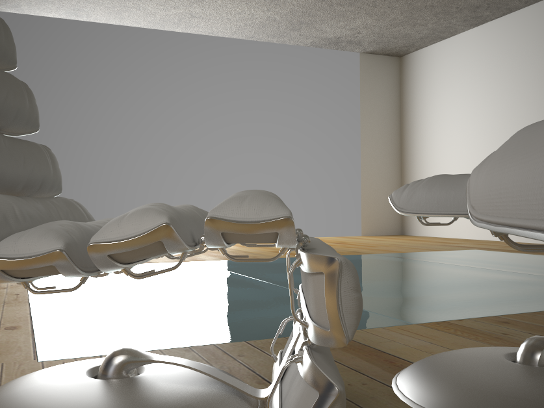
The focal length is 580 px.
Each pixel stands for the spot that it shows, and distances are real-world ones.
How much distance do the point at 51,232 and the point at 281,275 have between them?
239 centimetres

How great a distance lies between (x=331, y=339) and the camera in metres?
0.79

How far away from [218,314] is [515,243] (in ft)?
5.27

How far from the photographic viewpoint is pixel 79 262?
84 centimetres

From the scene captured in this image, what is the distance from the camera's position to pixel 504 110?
6.31 meters

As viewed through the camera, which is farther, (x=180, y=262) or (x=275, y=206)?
(x=180, y=262)

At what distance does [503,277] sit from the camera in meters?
3.04

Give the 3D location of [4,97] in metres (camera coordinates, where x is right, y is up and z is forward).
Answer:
(-0.54, 0.21, 1.14)

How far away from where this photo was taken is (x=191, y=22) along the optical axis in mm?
6361

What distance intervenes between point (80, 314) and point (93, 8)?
4.71 meters

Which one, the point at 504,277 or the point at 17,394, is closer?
the point at 17,394

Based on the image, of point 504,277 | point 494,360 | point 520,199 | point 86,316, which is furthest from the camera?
point 504,277

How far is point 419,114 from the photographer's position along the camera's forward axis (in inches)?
300

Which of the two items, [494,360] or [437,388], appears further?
[494,360]

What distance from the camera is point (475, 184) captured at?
0.56 meters

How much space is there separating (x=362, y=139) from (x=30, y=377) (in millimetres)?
6943

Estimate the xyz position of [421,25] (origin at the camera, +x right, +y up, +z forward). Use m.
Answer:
(1.70, 2.04, 6.59)

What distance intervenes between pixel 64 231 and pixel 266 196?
307mm

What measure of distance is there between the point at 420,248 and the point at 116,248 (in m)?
4.76

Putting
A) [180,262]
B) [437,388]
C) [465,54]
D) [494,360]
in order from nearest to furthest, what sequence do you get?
[180,262], [437,388], [494,360], [465,54]

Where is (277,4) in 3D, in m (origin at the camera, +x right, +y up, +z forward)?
(0.06, 2.03, 5.84)

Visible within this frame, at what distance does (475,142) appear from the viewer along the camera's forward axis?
6704mm

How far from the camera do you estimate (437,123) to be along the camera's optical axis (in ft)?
23.9
